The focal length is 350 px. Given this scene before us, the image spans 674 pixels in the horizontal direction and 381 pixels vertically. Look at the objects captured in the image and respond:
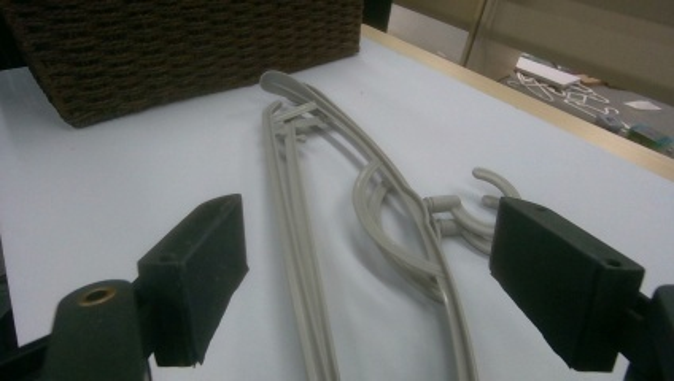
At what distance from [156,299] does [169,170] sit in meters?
0.26

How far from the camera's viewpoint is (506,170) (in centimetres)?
33.2

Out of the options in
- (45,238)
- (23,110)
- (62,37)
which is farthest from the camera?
(23,110)

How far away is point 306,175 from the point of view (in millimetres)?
308

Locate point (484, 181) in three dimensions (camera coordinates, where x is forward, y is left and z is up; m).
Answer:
(0.318, -0.136, 0.008)

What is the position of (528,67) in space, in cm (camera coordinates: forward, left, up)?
(210.3, -117.8, 75.5)

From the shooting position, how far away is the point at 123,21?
0.31 meters

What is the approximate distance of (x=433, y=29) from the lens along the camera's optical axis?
2035 mm

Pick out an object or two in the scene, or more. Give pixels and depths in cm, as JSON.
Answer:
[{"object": "basket", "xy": [183, 48], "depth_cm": 35.3}]

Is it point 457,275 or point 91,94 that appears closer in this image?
point 457,275

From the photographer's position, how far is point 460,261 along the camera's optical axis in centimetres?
25.0

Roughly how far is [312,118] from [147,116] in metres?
0.17

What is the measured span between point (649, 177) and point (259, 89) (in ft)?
1.39

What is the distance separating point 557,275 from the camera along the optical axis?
0.08 metres

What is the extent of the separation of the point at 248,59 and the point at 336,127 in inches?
5.53

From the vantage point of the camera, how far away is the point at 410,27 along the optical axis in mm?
2140

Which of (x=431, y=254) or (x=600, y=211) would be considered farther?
(x=600, y=211)

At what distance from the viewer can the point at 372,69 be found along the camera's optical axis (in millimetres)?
481
